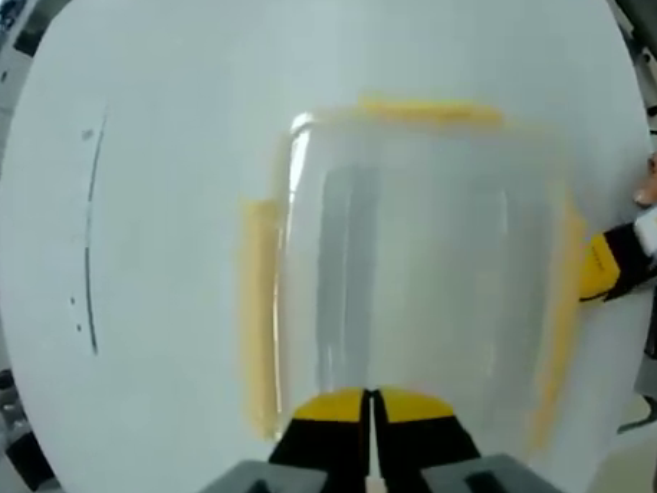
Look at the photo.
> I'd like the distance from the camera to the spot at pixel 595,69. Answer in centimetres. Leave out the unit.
14.6
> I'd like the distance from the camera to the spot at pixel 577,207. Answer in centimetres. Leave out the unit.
15.9
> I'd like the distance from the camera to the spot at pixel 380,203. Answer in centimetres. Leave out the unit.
19.2
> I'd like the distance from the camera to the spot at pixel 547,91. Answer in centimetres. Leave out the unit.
16.0
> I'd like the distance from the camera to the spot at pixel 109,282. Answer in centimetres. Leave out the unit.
25.3
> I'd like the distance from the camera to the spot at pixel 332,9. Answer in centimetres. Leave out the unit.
19.6
